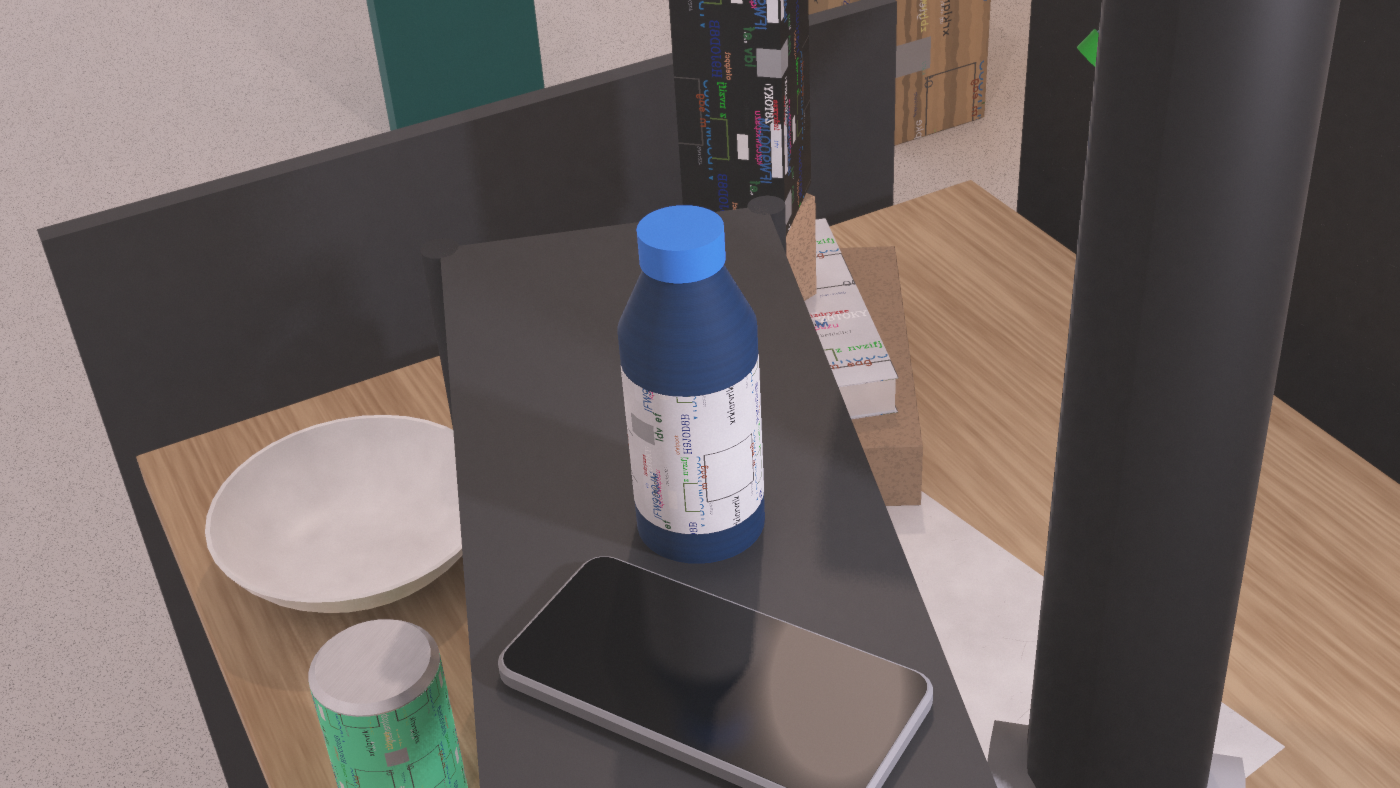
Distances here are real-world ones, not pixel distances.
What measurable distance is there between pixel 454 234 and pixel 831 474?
766 mm

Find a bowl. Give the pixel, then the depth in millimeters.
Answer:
(341, 514), 1103 millimeters

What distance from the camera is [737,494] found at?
61.1cm

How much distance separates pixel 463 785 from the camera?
88.1cm

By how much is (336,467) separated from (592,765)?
610 mm

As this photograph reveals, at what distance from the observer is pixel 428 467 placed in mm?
1110

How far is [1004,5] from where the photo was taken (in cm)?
342.3

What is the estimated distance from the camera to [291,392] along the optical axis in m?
1.37

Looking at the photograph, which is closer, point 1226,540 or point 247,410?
point 1226,540

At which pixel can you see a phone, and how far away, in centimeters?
(716, 682), 56.5 centimeters

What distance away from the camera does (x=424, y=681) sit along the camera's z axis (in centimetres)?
81.8

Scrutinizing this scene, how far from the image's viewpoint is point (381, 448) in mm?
1120

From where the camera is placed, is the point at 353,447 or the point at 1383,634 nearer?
the point at 1383,634

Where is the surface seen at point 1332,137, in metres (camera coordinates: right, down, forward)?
(0.427, -0.173, 1.114)

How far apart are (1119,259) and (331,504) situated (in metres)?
0.69

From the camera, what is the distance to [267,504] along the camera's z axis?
3.573ft

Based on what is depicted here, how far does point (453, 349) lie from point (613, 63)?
2.63 metres

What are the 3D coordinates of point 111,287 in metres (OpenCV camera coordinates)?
(-0.445, -0.080, 1.246)

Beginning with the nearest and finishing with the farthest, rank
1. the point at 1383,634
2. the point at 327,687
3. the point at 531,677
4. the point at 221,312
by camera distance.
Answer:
the point at 531,677, the point at 327,687, the point at 1383,634, the point at 221,312
